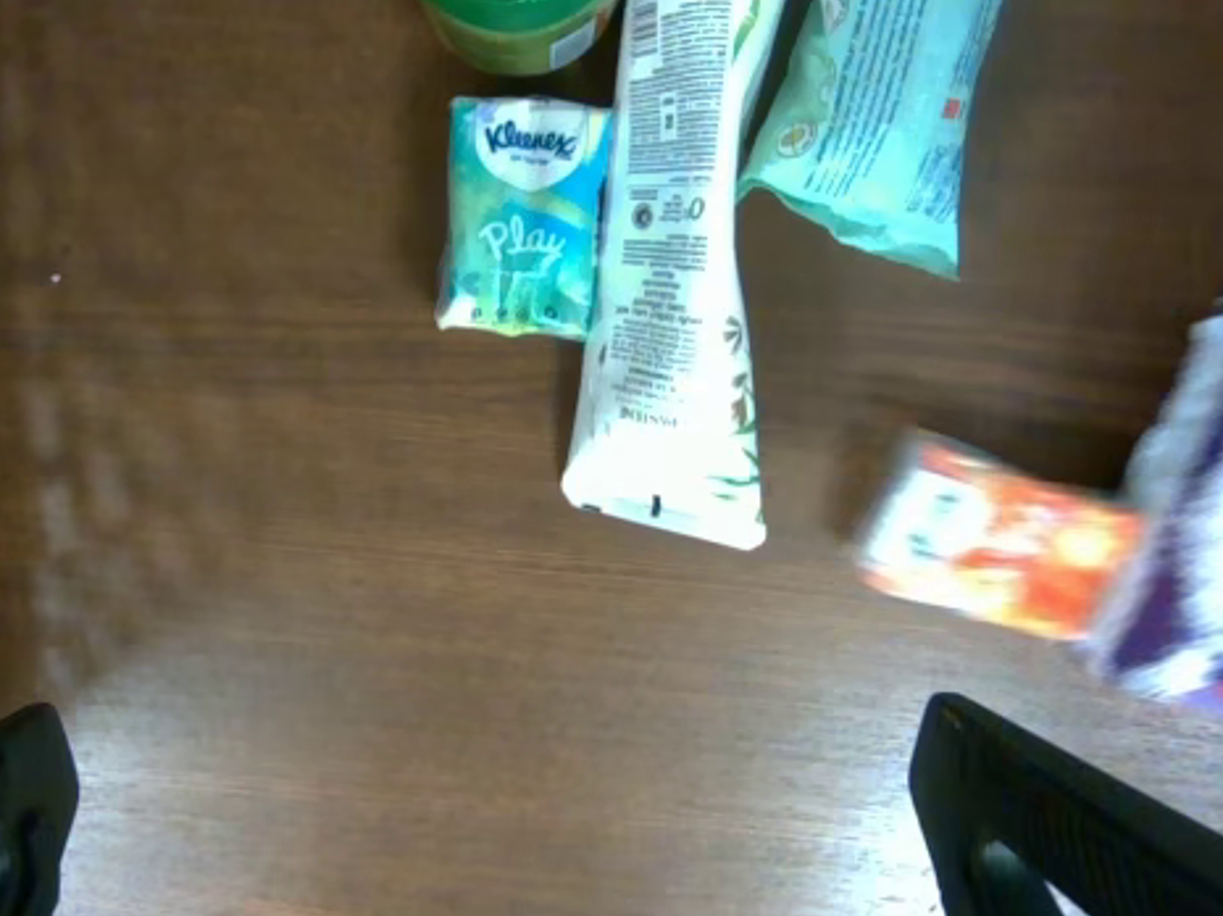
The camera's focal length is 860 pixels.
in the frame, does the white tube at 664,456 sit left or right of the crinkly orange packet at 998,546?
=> left
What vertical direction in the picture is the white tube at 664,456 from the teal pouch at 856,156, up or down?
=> down
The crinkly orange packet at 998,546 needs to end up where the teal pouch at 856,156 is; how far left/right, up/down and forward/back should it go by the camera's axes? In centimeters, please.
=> 5.9 cm to the left / 12.2 cm up / 2.7 cm back
